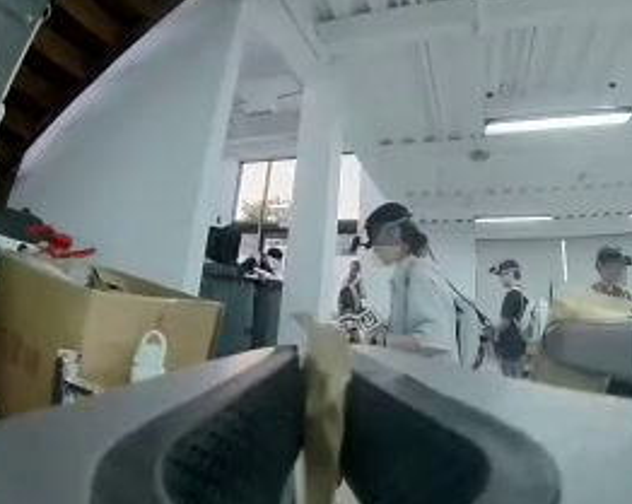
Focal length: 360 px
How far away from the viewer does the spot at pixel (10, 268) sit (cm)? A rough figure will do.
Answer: ~91 cm
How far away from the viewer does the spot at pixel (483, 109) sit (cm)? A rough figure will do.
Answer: ~287 cm
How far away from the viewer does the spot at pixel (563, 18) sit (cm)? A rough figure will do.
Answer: ~155 cm
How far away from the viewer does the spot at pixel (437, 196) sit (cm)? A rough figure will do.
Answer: ~443 cm
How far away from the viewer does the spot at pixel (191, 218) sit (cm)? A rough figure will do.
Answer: ~142 cm
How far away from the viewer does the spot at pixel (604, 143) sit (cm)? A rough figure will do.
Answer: ~316 cm
